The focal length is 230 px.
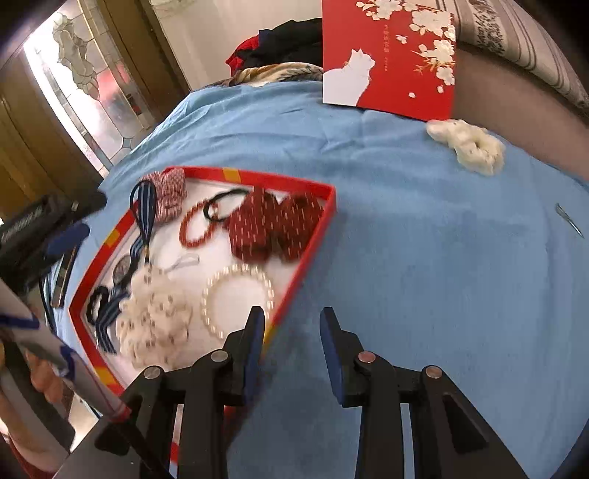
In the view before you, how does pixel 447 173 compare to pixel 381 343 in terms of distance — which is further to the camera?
pixel 447 173

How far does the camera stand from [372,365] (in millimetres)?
72

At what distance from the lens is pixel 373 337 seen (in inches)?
5.90

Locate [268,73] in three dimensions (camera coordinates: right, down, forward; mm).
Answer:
(-58, -468, 445)

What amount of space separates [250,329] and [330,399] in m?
0.088

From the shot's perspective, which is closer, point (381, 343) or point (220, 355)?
point (220, 355)

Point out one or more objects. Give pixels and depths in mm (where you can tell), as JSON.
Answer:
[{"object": "small metal clip", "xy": [569, 219]}, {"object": "white cat", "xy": [351, 80], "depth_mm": 297}, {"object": "dark red dotted scrunchie", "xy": [272, 228], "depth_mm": 164}, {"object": "white cherry-print scrunchie", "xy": [155, 321], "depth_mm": 142}, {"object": "red bead bracelet", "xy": [191, 228]}, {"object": "cream scrunchie", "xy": [468, 146], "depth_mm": 202}]

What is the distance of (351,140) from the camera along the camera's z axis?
0.276 meters

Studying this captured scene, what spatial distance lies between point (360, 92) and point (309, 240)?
12.57 inches

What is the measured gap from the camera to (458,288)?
0.150 m

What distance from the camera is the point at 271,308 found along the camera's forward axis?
6.66 inches

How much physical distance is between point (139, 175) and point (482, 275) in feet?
1.804

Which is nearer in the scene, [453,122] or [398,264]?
[398,264]

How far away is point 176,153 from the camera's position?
1.225 feet

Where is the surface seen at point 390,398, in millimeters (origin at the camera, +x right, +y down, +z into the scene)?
(31, 45, 56)

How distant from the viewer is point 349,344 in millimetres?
86

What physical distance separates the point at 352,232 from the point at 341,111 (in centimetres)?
26.5

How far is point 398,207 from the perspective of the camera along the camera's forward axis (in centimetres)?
20.1
